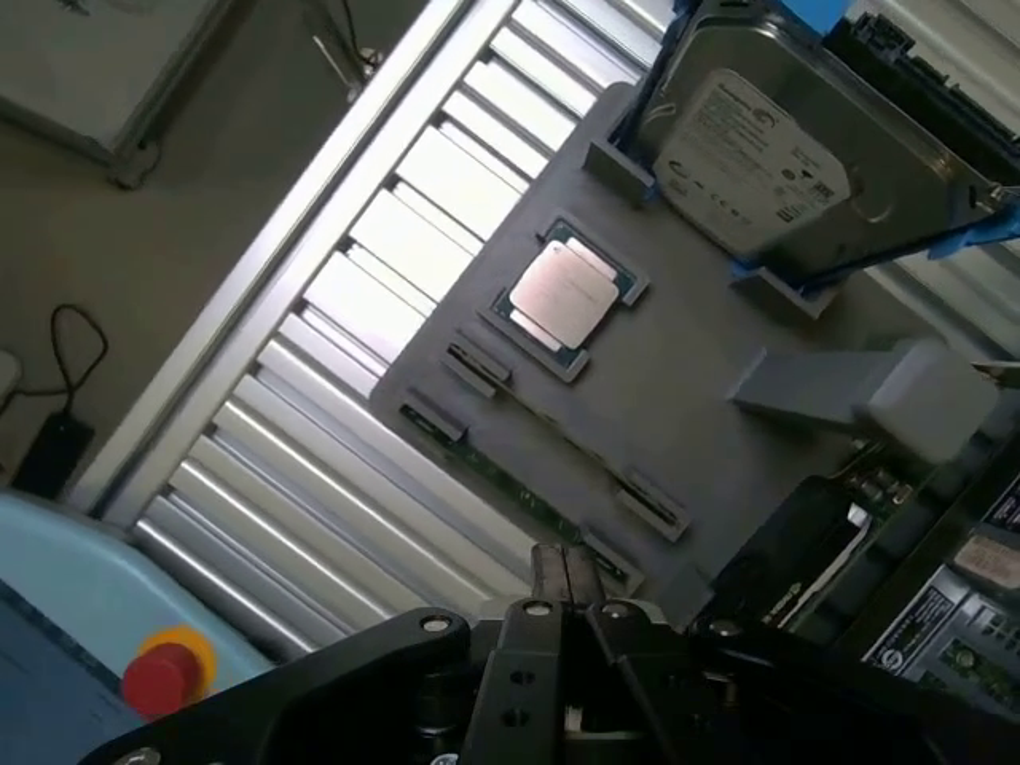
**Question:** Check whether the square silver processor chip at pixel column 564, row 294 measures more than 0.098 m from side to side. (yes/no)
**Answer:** no

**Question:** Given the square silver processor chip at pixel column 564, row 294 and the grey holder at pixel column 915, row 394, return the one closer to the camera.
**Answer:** the grey holder

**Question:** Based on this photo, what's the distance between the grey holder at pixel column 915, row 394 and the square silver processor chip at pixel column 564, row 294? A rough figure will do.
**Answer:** 6 in

